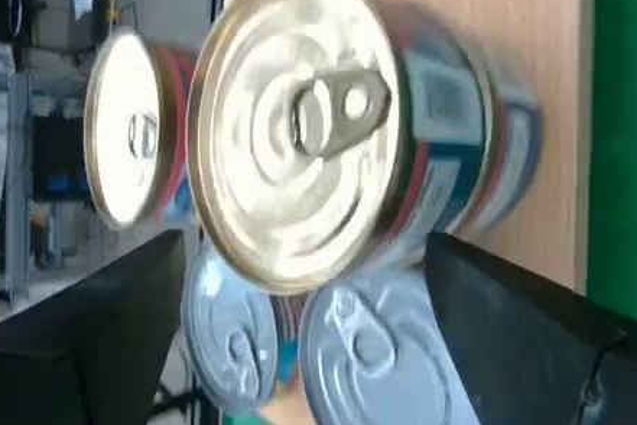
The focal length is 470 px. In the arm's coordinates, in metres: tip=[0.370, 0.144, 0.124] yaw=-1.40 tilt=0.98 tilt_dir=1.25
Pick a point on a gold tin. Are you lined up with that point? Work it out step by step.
Gold tin: pixel (295, 126)
Going straight down, the gripper lands at: (321, 253)
Error right in the picture ≈ -0.006 m
Error up in the picture ≈ 0.031 m
Picture right, in the arm's axes = (cos(yaw), sin(yaw)) = (cos(-1.40), sin(-1.40)) = (0.170, -0.985)
Picture up, in the arm's axes = (-sin(yaw), cos(yaw)) = (0.985, 0.170)
Move = error right × picture right + error up × picture up = -0.006 × (0.170, -0.985) + 0.031 × (0.985, 0.170) = (0.030, 0.011) m
Goal = tip + move = (0.370, 0.144) + (0.030, 0.011) = (0.400, 0.155) m
Distance to move = √(0.030² + 0.011²) = 0.032 m
Lined up (within 0.02 m)? 0.032 ≥ 0.02, so no
